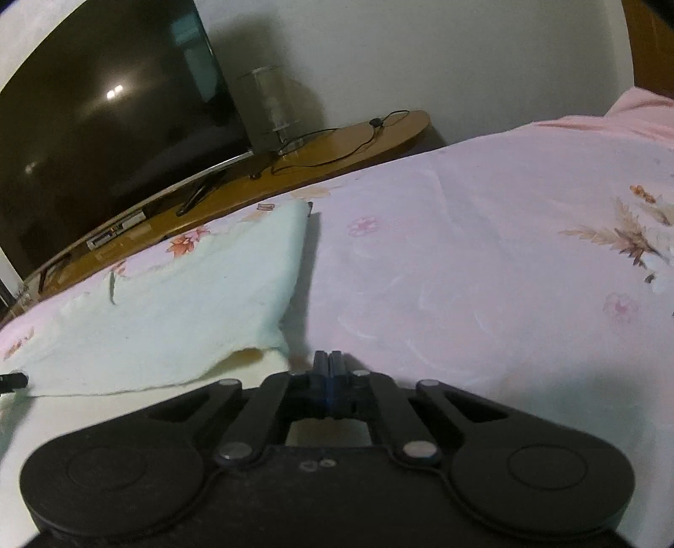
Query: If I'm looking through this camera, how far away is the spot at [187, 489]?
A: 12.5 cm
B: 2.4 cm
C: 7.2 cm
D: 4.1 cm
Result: D
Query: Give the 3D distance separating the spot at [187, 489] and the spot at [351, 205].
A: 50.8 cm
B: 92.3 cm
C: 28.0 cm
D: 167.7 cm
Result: C
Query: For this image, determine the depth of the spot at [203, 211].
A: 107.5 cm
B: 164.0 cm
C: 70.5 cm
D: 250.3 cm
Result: C
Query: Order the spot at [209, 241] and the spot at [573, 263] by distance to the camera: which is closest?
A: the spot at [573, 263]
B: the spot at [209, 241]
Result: A
